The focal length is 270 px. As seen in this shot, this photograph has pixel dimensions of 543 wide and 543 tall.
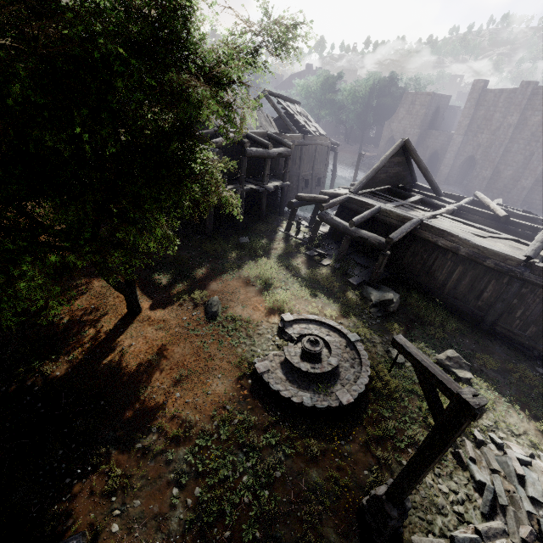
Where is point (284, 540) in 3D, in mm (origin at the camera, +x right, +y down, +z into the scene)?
(288, 5876, 5941)

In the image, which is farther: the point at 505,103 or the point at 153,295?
the point at 505,103

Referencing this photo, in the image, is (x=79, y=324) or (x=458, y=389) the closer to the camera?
(x=458, y=389)

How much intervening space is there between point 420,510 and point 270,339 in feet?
20.8

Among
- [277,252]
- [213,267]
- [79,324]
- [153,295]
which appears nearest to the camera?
[79,324]

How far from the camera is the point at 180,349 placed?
976 centimetres

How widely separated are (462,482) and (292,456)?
4.65 meters

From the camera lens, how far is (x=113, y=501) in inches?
240

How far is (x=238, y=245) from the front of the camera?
54.3ft

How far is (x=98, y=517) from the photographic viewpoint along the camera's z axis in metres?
5.87

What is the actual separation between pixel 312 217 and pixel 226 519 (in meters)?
17.0

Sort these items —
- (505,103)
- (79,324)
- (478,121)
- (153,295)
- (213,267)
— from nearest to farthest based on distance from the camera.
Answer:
1. (79,324)
2. (153,295)
3. (213,267)
4. (505,103)
5. (478,121)

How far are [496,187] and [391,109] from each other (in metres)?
22.2

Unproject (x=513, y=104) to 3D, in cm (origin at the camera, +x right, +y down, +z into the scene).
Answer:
(2741, -1886, 3072)

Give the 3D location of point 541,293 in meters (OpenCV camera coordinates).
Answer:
(10.97, 0.91, 11.02)

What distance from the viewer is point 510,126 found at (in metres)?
31.4

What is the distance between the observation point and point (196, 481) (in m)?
6.62

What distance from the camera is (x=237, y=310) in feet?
39.1

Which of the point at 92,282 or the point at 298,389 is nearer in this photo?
the point at 298,389

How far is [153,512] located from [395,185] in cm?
2198

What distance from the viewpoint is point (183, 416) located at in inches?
308

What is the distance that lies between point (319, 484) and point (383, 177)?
18.0 m

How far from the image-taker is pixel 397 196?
20672mm
